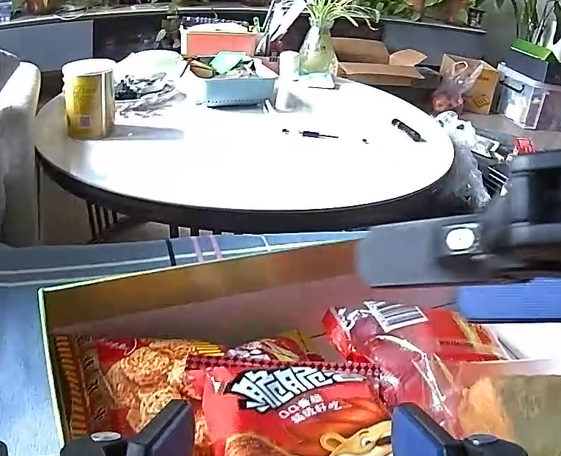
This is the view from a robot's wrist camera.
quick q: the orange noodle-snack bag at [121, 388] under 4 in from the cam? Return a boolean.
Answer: False
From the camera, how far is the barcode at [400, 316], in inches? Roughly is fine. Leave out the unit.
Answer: 10
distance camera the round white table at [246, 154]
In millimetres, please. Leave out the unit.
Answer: 809
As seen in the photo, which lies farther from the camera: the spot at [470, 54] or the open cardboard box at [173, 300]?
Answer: spot at [470, 54]
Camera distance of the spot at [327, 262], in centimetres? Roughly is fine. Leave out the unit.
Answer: 30
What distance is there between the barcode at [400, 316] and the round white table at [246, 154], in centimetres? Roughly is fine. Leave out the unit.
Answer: 58
